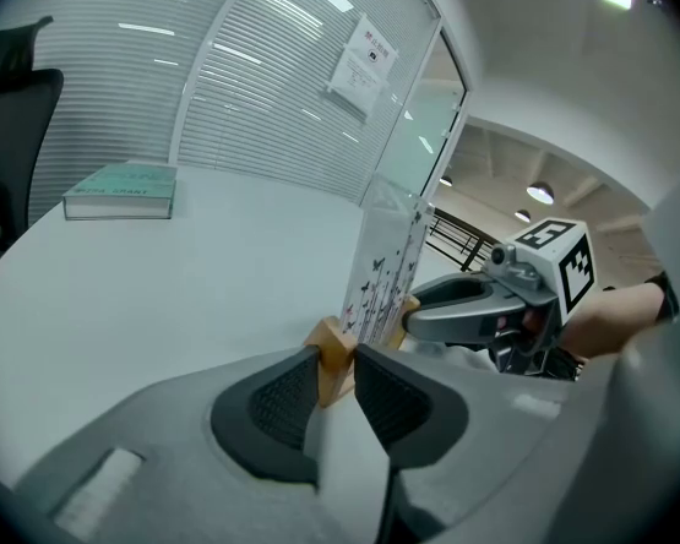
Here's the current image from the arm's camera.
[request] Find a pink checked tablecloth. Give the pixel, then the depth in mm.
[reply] The camera can't see the pink checked tablecloth from here.
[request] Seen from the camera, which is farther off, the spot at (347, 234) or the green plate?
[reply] I'd need a view that shows the green plate, and this one doesn't.
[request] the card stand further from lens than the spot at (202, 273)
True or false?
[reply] False
